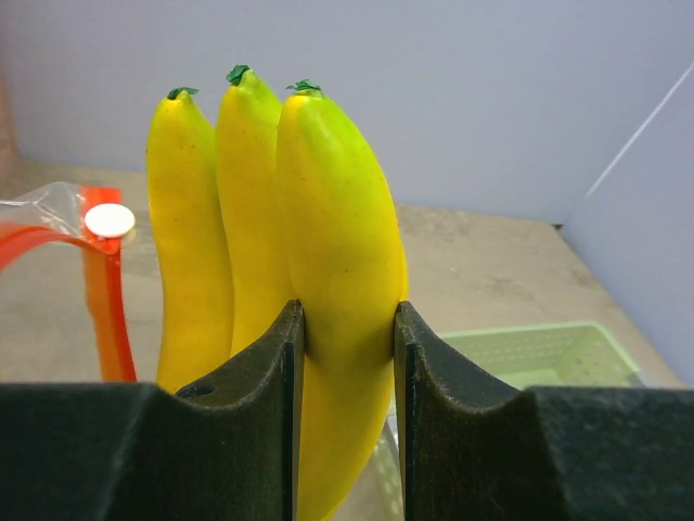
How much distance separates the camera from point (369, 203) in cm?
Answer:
11.7 centimeters
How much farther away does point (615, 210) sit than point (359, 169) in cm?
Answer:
61.2 centimeters
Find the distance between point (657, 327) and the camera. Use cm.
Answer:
64.7 centimeters
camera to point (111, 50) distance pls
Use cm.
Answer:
44.0 centimeters
